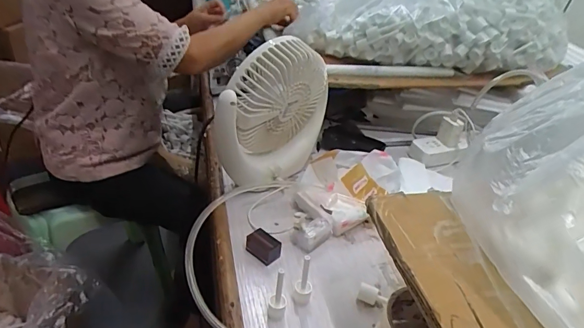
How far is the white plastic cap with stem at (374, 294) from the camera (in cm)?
44.2
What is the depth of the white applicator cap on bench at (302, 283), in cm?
43.0
